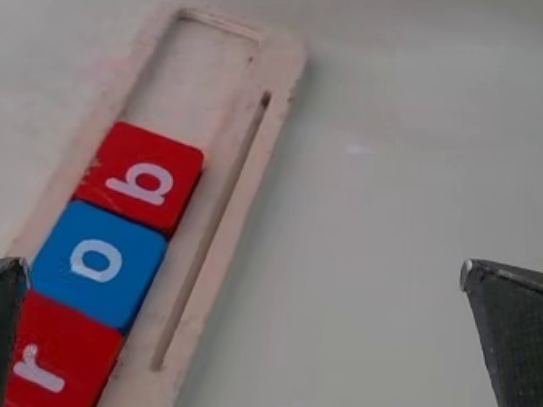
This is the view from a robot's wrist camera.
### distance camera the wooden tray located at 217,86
9 inches

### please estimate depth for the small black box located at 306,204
I can't tell, because I don't see any small black box.

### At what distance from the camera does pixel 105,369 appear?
6 inches

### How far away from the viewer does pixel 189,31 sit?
10 inches

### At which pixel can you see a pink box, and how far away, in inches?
I can't answer that: there isn't a pink box in the photo.

